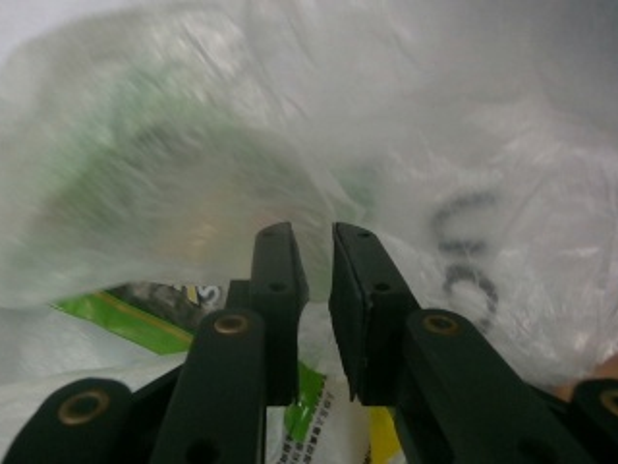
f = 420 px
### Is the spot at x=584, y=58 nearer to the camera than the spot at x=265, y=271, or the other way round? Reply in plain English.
Pretty sure it's the spot at x=265, y=271.

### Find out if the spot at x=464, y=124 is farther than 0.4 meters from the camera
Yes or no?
No

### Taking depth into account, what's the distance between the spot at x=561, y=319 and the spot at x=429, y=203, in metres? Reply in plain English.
Straight line: 0.070 meters.

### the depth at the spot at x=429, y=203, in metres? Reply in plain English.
I'd estimate 0.183 meters.

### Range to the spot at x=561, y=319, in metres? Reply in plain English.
Somewhere near 0.180 meters.

